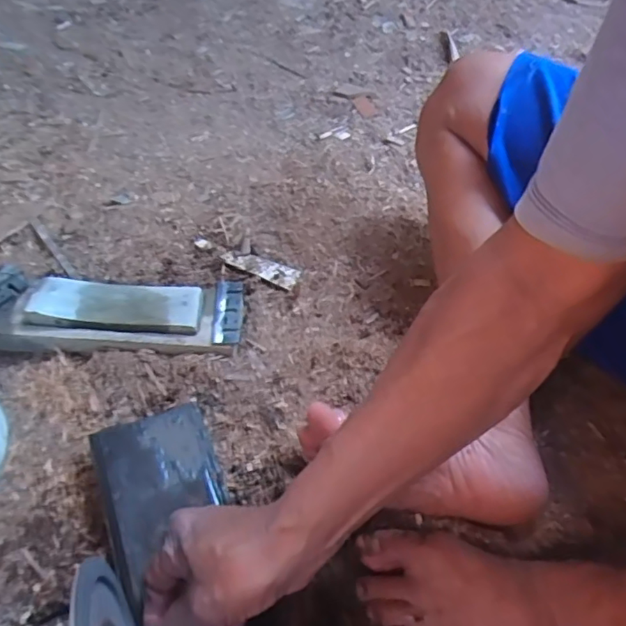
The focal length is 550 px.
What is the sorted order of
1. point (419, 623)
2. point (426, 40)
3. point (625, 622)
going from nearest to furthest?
point (625, 622), point (419, 623), point (426, 40)

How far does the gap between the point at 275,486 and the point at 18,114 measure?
31.41 inches

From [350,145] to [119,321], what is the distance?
444 millimetres

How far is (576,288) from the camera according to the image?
30.9cm

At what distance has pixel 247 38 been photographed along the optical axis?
40.46 inches

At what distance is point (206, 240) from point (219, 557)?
17.51 inches

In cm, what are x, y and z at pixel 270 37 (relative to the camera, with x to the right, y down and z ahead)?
(-8.0, -51.2, 102.4)

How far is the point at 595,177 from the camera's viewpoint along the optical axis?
26.2cm

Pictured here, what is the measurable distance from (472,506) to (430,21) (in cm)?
91.8

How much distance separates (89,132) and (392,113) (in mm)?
484

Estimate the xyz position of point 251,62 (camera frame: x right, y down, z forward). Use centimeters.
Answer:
(-10.9, -44.4, 97.6)

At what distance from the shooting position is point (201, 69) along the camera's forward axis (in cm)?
97.3

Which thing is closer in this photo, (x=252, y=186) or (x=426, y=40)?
(x=252, y=186)

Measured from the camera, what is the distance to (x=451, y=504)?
1.523 feet

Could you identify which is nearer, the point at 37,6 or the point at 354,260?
the point at 354,260

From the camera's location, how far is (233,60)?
0.986m

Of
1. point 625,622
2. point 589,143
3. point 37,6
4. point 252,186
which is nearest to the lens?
point 589,143

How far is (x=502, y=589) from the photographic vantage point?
1.330 ft

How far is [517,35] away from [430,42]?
161 millimetres

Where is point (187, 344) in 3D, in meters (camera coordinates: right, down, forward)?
(-0.130, 0.033, 0.573)

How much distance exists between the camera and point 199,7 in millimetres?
1104

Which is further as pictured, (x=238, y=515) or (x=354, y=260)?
(x=354, y=260)

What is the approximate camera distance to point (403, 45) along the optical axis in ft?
3.232
